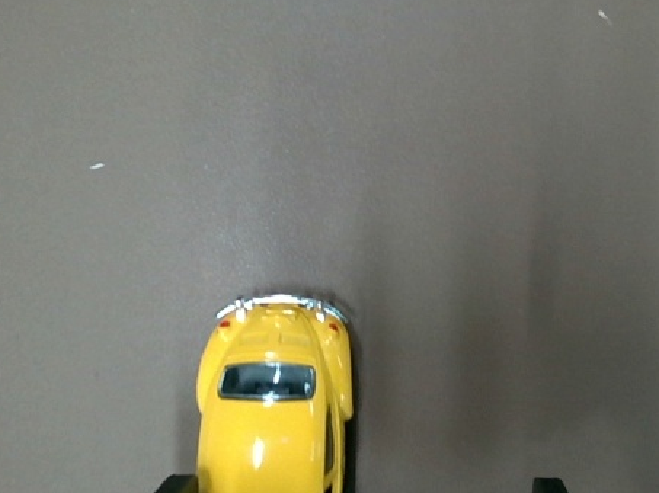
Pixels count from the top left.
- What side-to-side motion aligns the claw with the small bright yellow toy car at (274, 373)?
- left 2.6 centimeters
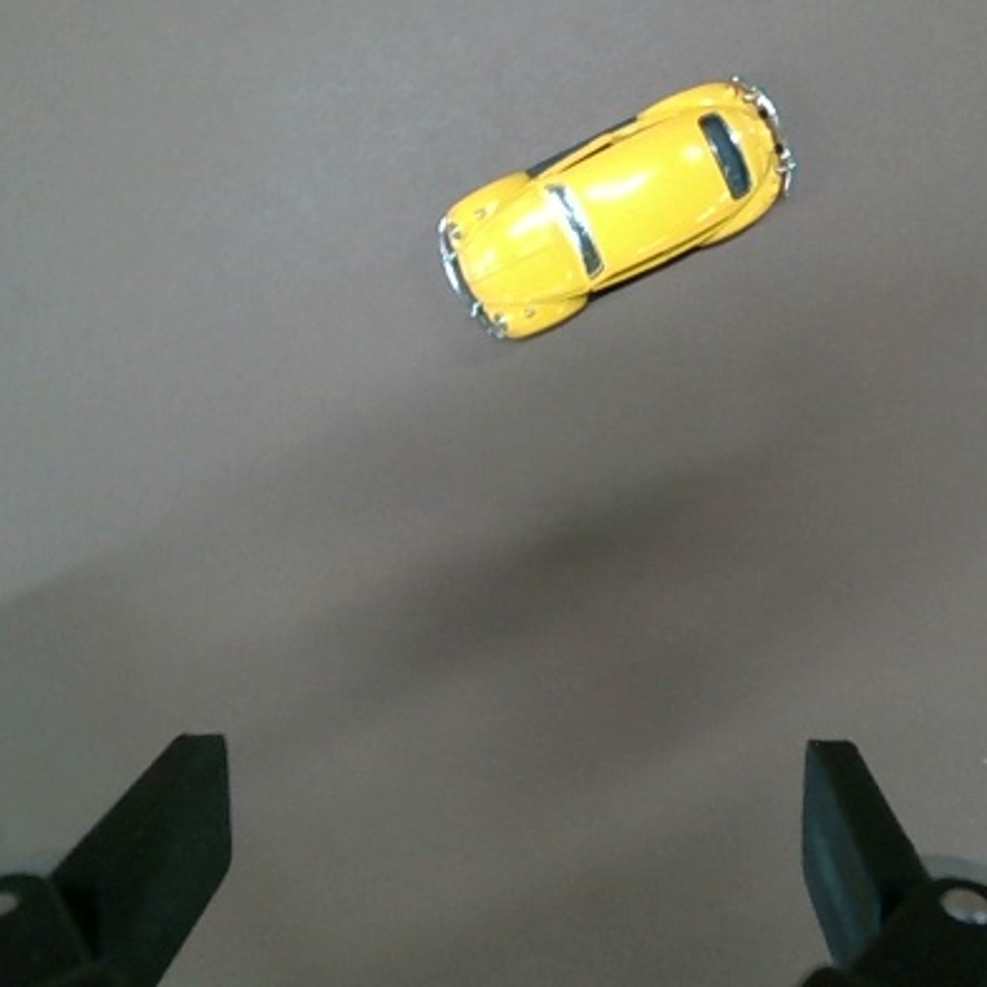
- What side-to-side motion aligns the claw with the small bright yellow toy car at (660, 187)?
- right 3.3 centimeters
